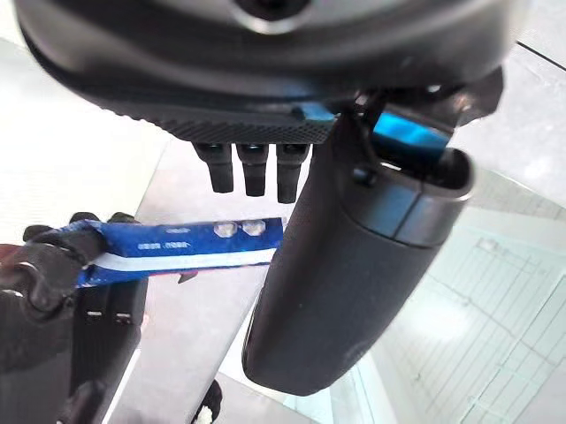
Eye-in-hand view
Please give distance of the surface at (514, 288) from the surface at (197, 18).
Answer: 67.2 cm
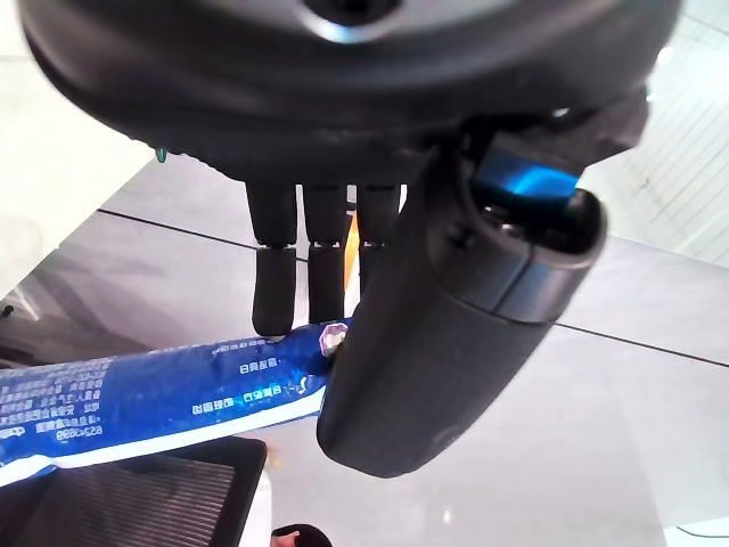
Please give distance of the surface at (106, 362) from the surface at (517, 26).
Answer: 10.9 cm
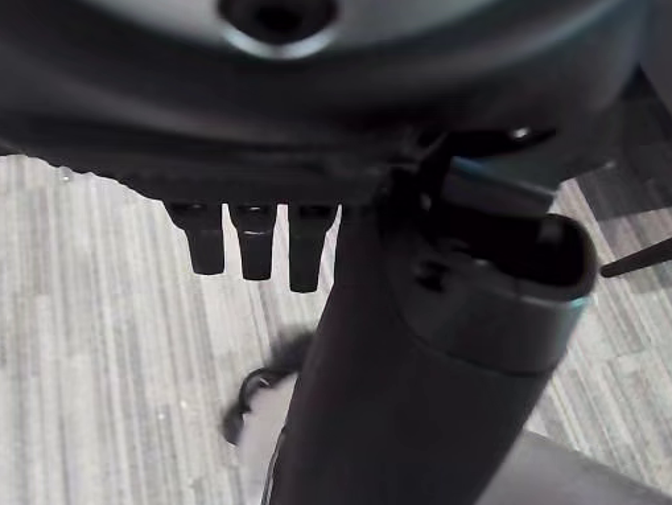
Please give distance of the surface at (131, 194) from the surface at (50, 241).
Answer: 14.7 cm
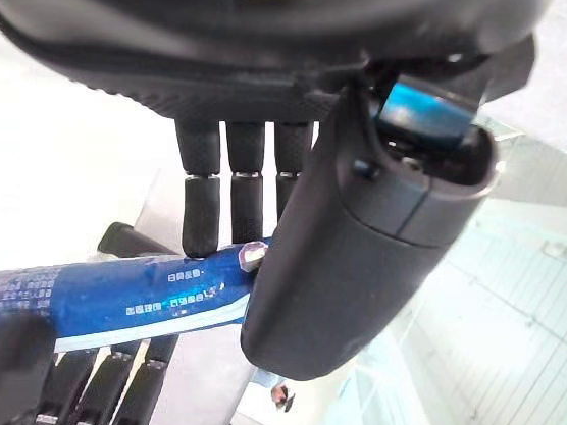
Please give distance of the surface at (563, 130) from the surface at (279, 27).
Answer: 55.5 cm
